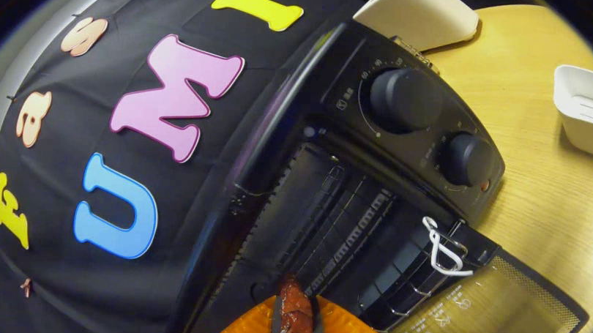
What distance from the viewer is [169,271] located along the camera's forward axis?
24.21 inches

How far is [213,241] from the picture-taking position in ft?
0.367

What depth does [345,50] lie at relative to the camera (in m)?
0.101

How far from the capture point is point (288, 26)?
0.642 metres

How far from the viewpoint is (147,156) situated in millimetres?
604

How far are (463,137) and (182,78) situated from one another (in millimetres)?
705

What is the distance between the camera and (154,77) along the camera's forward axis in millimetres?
587

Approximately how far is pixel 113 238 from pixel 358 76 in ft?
2.734

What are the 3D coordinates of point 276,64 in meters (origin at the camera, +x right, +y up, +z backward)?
(-0.057, 0.348, -0.644)

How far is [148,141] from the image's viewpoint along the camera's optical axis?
1.975 feet

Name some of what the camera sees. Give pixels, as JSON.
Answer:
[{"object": "wire rack", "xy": [360, 236]}, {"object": "toaster oven", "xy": [331, 221]}, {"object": "wooden table", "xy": [550, 206]}, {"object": "food", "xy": [295, 315]}, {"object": "white cord", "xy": [441, 250]}]

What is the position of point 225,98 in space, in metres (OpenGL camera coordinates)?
(-0.194, 0.225, -0.631)

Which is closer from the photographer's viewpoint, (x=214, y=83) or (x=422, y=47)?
(x=422, y=47)

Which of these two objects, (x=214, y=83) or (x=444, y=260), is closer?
(x=444, y=260)

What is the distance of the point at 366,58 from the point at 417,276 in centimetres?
16.8

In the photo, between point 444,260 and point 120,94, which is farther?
point 120,94

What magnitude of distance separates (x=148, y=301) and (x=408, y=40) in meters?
1.119

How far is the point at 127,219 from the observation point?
0.591 metres
